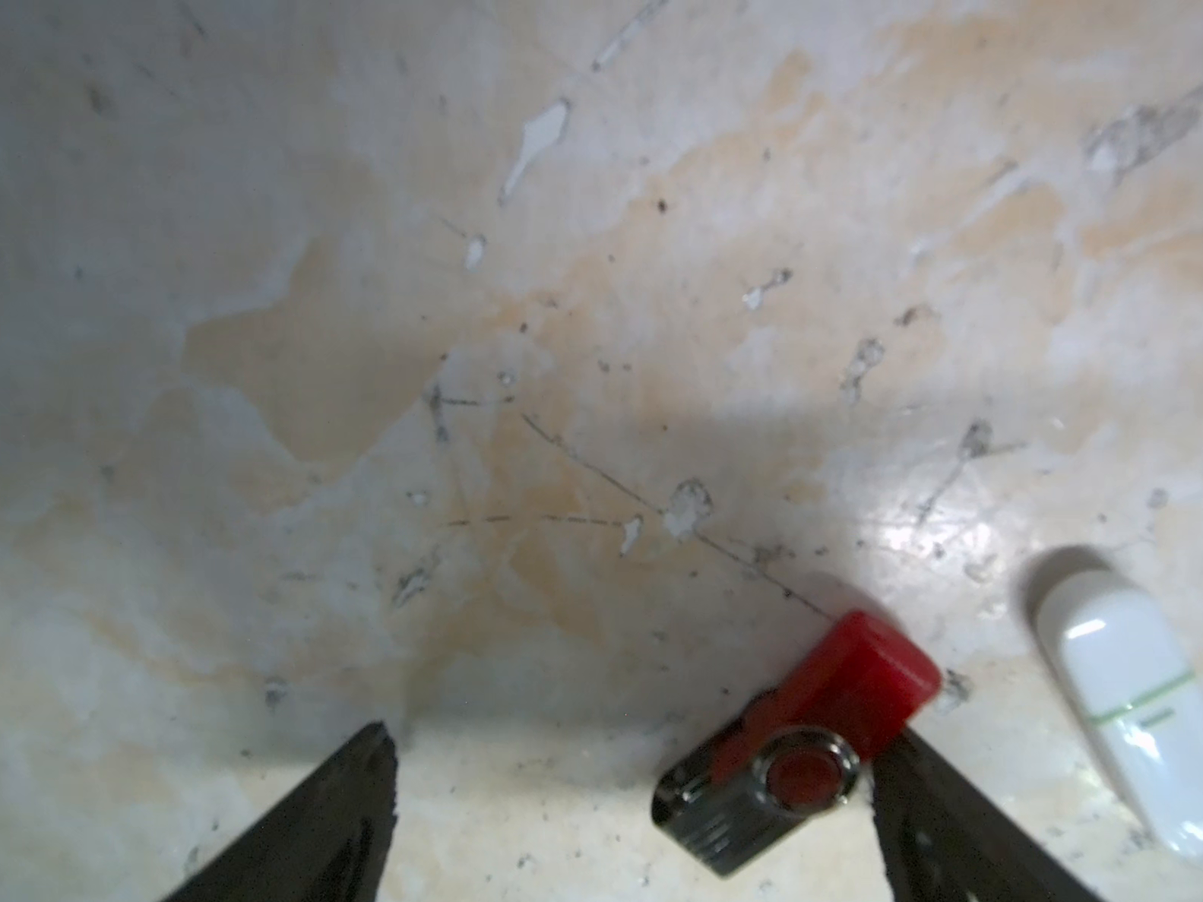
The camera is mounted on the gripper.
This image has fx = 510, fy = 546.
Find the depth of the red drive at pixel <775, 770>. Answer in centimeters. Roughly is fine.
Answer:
Roughly 8 cm.
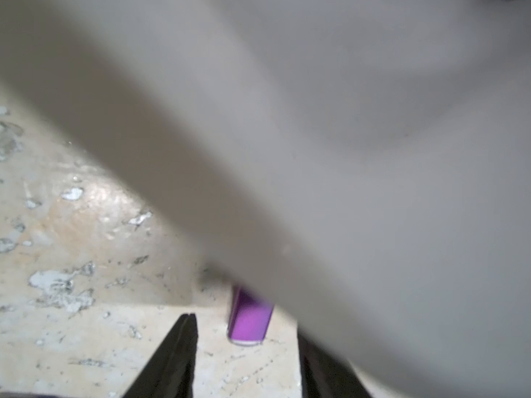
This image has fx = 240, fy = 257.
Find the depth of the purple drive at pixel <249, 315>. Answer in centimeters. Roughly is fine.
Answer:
Roughly 10 cm.
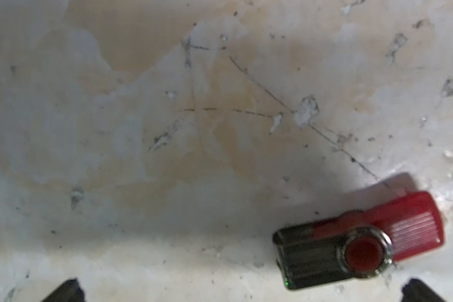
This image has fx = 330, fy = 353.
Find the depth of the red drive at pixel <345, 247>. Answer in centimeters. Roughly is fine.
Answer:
Roughly 11 cm.
